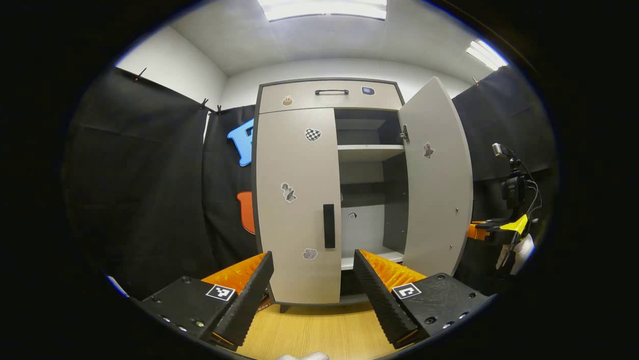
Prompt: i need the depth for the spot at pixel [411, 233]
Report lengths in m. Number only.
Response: 0.185

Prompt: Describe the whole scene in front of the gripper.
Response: A tall, light-coloured cabinet with dark edges stands between black curtains, with its right door open to show shelves inside. Small stickers are scattered on its front, and the two gripper jaws reach in from the bottom of the view. Bright ceiling lights are visible above.

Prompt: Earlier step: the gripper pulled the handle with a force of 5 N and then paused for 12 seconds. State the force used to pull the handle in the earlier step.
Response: The handle was pulled with a force of 5 N.

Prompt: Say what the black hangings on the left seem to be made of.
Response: They seem to be made of fabric.

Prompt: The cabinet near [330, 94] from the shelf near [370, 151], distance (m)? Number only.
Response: 0.108

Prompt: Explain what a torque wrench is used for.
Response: A torque wrench is used to tighten bolts or nuts to a set torque.

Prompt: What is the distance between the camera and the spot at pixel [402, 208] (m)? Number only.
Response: 0.225

